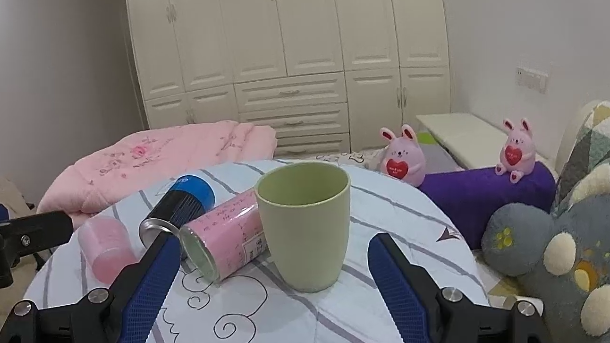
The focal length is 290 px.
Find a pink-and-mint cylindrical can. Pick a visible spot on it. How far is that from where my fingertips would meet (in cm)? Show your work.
Where the fingertips would meet: pixel (274, 241), depth ≈ 12.9 cm
Pink-and-mint cylindrical can: pixel (221, 241), depth ≈ 25.5 cm
Ahead = object depth - fingertip depth = 25.5 - 12.9 = 12.6 cm
Right of the fingertips ≈ -4.7 cm
Down from the fingertips ≈ 3.6 cm
Total distance = √(ahead² + right² + down²) = √(12.6² + (-4.7)² + 3.6²) = 13.9 cm
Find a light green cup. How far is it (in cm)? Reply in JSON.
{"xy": [295, 241], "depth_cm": 21.5}
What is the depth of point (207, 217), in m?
0.274
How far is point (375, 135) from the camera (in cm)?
199.7
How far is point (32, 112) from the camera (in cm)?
193.2
